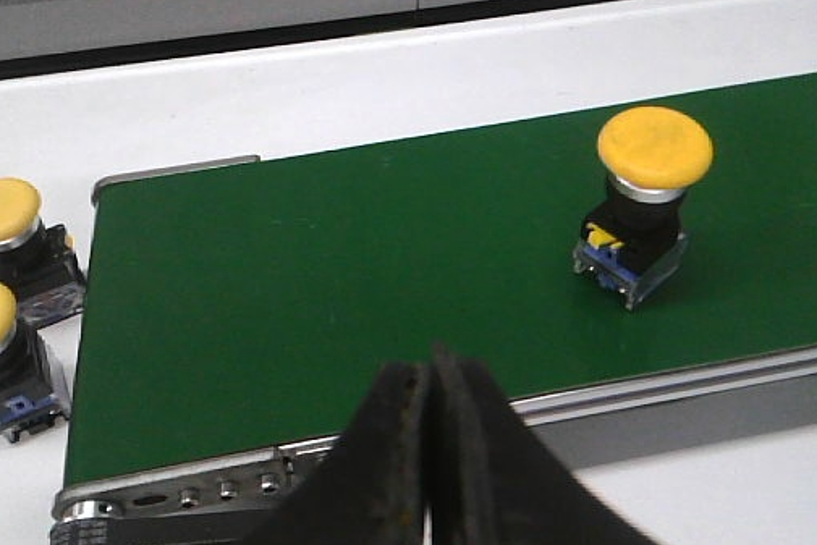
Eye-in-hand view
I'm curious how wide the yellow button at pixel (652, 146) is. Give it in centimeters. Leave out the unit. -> 3.7
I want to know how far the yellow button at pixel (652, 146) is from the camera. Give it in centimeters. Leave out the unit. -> 27.3
